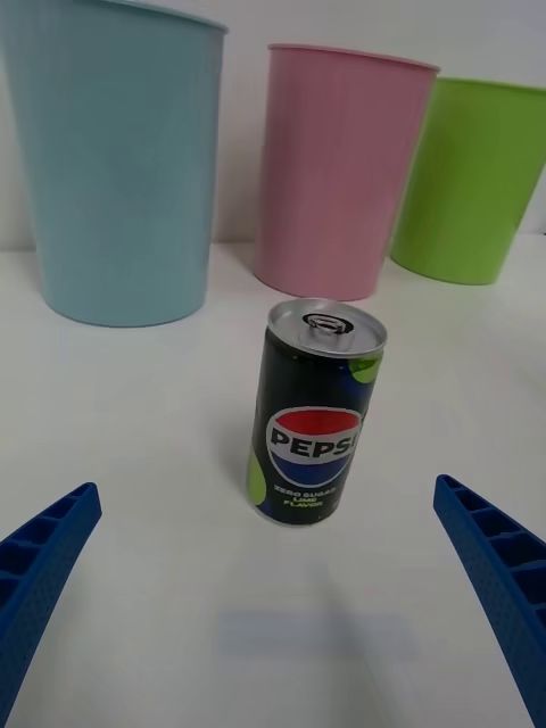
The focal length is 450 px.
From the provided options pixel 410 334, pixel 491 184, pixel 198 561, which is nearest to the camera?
pixel 198 561

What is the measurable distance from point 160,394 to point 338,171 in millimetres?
265

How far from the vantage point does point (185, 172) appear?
1.117 feet

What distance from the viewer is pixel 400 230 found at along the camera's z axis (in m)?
0.603

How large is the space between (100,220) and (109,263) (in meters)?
0.034

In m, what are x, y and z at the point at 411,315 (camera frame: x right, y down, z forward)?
(0.150, -0.054, 0.478)

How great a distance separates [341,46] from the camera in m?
0.525

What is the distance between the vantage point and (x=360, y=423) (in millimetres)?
204

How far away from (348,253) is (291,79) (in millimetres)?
165

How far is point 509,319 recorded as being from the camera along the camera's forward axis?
50.2 centimetres

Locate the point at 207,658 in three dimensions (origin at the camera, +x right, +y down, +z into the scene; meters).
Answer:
(-0.025, 0.113, 0.172)

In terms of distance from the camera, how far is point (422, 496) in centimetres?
25.6

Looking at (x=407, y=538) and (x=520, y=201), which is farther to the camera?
(x=520, y=201)

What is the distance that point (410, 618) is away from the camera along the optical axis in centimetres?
19.4

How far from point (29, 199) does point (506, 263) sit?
2.144 ft

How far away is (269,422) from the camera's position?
0.662ft

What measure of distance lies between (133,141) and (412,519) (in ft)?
0.988

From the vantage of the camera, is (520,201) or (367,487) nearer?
(367,487)

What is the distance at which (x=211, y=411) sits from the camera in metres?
0.301

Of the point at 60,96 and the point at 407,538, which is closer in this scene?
the point at 407,538

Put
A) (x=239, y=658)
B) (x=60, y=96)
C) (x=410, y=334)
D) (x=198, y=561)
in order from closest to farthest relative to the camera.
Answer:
(x=239, y=658) < (x=198, y=561) < (x=60, y=96) < (x=410, y=334)

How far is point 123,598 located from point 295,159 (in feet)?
1.262

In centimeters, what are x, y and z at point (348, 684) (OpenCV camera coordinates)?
(3.0, 12.2, 16.9)
